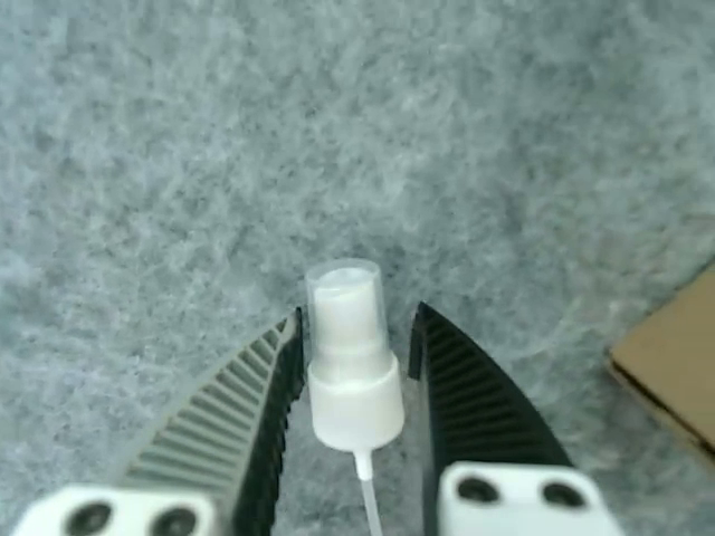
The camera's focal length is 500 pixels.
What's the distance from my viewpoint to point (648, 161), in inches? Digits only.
4.8
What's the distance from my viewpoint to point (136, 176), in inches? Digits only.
4.7
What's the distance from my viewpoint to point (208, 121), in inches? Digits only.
4.6
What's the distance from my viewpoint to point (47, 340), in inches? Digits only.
5.3
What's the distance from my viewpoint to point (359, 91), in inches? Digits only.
4.5
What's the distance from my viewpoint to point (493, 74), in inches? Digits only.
4.5
